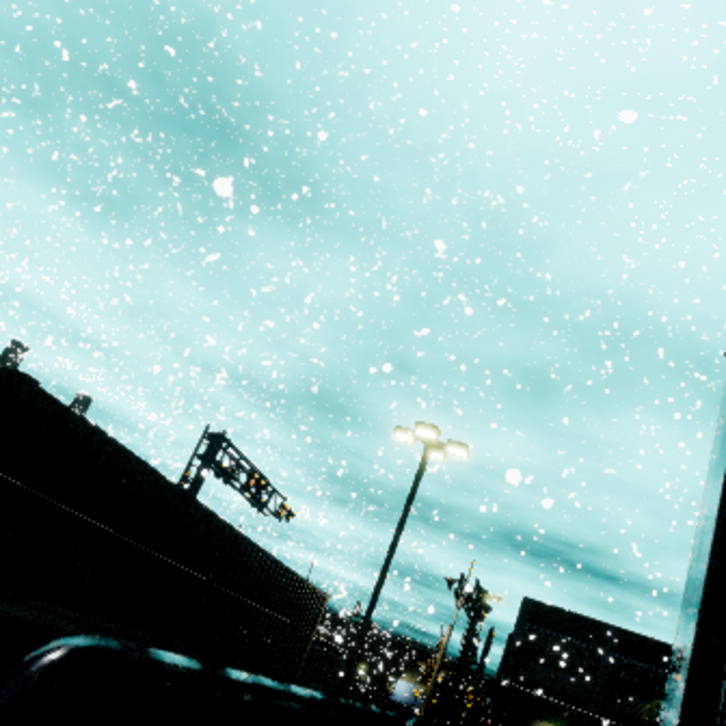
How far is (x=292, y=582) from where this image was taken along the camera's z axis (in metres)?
15.8

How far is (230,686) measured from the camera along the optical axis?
3.17 feet

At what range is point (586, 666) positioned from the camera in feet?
201

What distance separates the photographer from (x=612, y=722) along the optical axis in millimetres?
57340

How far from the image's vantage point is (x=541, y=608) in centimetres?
6442

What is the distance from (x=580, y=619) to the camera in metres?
63.2

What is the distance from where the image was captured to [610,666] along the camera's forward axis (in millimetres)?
60728
